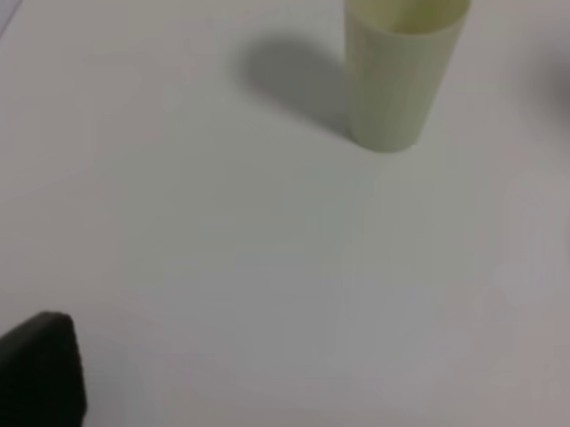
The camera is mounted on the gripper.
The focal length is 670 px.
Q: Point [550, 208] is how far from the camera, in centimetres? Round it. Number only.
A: 38
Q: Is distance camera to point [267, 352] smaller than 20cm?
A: No
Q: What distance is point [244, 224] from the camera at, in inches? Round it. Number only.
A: 15
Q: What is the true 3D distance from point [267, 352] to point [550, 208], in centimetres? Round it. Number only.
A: 18
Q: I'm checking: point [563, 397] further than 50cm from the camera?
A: No
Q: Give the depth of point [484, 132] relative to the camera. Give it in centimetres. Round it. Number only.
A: 42
